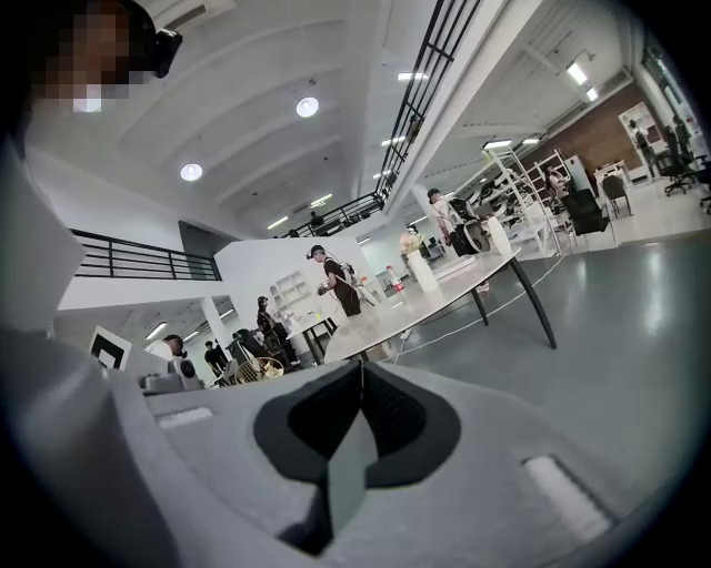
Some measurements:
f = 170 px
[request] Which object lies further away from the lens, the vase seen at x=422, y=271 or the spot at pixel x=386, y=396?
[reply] The vase seen at x=422, y=271 is deeper.
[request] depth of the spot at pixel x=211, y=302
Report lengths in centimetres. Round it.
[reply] It's roughly 337 centimetres from the lens.
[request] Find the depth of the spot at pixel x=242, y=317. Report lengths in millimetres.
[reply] The camera is 4167 millimetres from the spot at pixel x=242, y=317.
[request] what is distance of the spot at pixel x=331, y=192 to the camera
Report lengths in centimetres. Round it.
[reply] The spot at pixel x=331, y=192 sits about 853 centimetres away.
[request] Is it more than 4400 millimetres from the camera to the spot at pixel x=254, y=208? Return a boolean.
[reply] True
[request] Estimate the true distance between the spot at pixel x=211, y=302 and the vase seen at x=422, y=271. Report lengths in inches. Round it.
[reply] 189 inches
